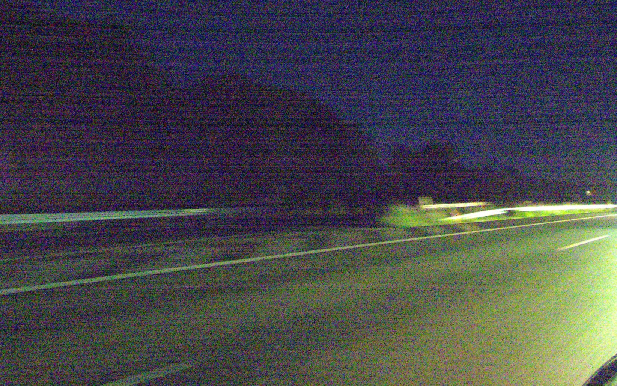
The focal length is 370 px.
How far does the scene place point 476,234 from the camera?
1437cm

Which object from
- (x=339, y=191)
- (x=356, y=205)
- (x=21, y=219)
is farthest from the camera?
(x=339, y=191)

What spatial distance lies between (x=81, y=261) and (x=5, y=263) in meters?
1.44

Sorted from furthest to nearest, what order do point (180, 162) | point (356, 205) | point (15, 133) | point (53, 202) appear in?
point (356, 205)
point (180, 162)
point (53, 202)
point (15, 133)

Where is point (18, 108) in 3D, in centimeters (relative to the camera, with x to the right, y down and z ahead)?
(-1067, -300, 1355)

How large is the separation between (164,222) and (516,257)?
16556 mm

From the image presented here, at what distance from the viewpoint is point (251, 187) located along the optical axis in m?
25.6

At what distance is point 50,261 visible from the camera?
25.4 feet

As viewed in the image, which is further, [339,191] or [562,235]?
[339,191]

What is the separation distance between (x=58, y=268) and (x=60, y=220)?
25.6 ft

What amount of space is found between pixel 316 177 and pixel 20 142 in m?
20.7

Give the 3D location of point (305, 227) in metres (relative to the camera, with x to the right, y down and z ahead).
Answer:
(-0.14, 1.44, 16.20)

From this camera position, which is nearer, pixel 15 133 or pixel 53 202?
pixel 15 133

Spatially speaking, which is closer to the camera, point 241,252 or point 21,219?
point 241,252

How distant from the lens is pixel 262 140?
1025 inches

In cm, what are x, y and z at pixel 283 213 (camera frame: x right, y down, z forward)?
(-190, 146, 2779)

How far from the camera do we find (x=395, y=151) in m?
55.4

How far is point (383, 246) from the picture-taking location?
1063 cm

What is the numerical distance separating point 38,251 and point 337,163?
2886 cm

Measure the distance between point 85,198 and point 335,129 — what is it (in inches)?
928

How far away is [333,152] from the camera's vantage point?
116 ft

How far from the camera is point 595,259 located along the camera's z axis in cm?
901

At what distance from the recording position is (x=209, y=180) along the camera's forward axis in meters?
23.2
